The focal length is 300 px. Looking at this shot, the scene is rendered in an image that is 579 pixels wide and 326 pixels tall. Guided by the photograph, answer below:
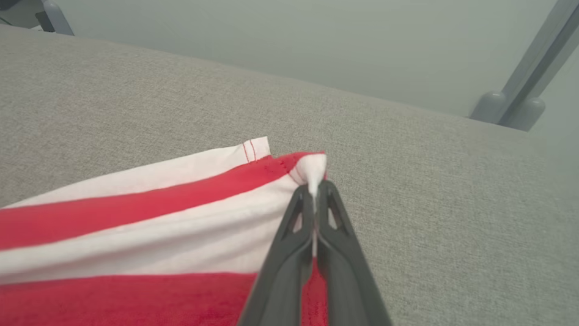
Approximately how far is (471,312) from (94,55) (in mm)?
386

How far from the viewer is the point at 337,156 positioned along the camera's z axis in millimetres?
219

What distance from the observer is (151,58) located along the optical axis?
314mm

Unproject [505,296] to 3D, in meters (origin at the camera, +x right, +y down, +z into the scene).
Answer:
(0.116, 0.072, 0.151)

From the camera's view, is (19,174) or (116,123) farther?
(116,123)

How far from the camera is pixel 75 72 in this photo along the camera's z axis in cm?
29.2

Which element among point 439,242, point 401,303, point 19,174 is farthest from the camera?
point 19,174

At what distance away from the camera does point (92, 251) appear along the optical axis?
0.153m

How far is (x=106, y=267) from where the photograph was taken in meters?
0.160

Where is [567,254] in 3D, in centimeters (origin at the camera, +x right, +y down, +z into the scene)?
(17.0, 5.6, 16.8)

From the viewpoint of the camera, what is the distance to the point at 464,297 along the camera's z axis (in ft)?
0.497

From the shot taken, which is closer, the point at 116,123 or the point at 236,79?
the point at 116,123

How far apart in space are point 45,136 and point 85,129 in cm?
2.7

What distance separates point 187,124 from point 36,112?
0.122m

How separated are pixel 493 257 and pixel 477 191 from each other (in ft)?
0.164

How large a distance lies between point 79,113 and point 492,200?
12.39 inches

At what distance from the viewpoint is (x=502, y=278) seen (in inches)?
6.23

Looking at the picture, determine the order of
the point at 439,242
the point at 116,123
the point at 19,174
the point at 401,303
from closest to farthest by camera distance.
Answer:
the point at 401,303
the point at 439,242
the point at 19,174
the point at 116,123

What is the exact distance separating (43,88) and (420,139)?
32.5cm

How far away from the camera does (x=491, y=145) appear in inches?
9.24

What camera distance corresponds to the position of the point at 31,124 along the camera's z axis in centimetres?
23.9

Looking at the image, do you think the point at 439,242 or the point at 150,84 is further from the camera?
the point at 150,84

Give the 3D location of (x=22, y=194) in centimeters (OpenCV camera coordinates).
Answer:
(-16.6, 2.0, 19.4)
